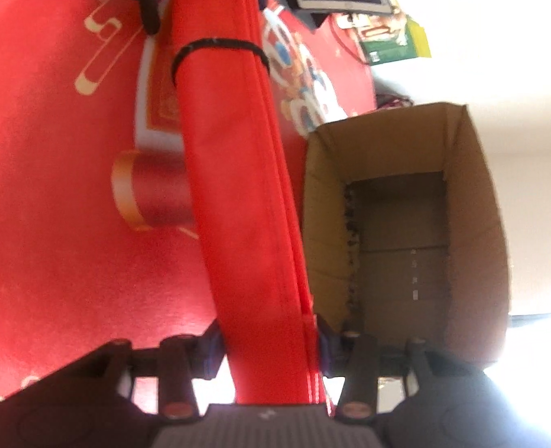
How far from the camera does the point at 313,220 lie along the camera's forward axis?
377mm

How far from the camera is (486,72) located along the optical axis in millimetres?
950

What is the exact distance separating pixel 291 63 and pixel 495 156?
5.307ft

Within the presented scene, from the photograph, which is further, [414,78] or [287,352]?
[414,78]

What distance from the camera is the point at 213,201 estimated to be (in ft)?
0.396

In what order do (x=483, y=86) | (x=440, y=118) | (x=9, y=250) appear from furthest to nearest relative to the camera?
(x=483, y=86) > (x=440, y=118) > (x=9, y=250)

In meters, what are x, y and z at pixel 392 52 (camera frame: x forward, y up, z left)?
(0.928, 0.645, -0.434)

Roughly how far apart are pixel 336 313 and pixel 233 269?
0.969ft

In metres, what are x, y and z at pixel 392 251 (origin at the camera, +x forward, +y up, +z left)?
(0.430, -0.039, -0.177)

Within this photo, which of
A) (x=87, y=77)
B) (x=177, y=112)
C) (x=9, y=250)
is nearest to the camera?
(x=9, y=250)

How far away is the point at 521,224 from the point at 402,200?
134.7 centimetres

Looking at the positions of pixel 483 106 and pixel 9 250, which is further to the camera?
pixel 483 106

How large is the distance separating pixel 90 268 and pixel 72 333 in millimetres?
37

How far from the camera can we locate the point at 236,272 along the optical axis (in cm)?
11.8

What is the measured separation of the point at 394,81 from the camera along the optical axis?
1151 mm

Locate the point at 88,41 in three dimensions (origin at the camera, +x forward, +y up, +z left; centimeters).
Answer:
(13.9, 12.2, 11.7)

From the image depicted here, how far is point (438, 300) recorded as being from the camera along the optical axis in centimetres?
36.4

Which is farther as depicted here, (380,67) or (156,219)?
(380,67)

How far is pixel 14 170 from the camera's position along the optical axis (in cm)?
10.4

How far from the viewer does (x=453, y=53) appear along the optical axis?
93.1cm

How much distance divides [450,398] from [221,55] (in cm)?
14.9

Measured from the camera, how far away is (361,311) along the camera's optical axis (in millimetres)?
421

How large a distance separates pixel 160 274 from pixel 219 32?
146 millimetres
